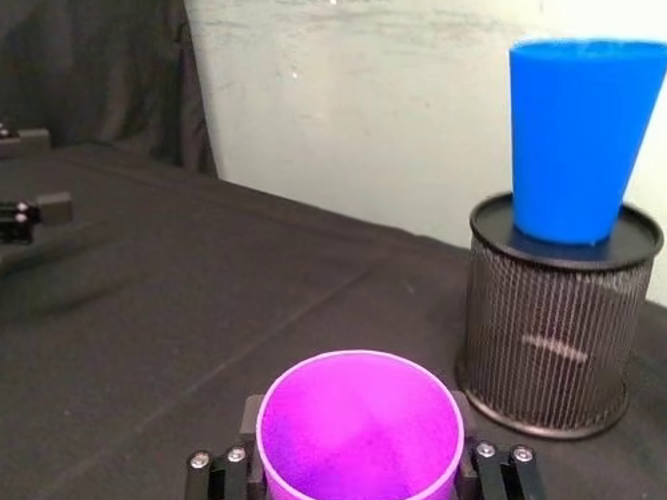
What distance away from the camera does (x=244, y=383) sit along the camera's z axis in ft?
0.994

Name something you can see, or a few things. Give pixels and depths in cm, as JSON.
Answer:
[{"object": "purple cup", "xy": [359, 446], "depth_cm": 16.8}]

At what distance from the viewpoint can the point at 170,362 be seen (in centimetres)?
32.3

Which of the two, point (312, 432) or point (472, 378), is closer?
point (312, 432)

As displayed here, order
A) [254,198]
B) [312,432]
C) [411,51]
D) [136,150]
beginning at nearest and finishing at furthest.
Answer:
[312,432]
[254,198]
[411,51]
[136,150]

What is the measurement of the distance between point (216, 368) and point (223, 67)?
78.2cm

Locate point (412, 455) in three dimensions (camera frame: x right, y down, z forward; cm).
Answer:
(2.4, 6.3, 16.2)

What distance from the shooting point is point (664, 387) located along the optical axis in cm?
28.8

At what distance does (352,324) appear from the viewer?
13.76 inches

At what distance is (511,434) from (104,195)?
1.642 ft

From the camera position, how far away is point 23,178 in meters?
0.650

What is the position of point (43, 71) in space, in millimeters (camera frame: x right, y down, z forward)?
(-413, -255, 727)

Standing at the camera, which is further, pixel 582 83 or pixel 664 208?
pixel 664 208

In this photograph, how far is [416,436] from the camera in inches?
6.30

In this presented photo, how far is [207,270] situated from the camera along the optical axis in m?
0.427

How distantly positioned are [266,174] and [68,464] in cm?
79.5

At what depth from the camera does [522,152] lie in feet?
0.764

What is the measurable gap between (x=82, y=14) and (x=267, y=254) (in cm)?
55.1
